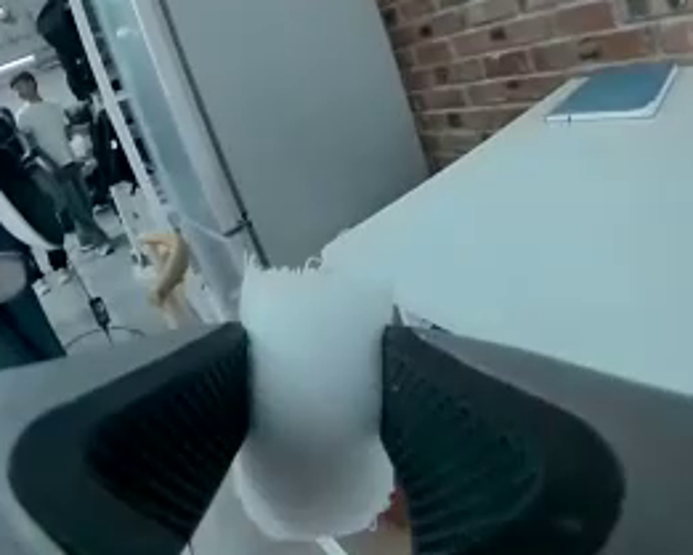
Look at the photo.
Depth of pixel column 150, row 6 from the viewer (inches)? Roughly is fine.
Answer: About 20 inches.
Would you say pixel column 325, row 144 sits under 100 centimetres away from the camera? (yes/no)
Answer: Yes
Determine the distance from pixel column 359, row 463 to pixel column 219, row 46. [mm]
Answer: Around 701 millimetres, point to point.
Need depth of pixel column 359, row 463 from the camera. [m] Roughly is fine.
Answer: Somewhere near 0.11 metres.
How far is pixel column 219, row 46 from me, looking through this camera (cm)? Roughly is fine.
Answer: It's about 60 centimetres away.
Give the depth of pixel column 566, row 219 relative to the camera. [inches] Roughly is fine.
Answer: Pixel column 566, row 219 sits about 13 inches away.
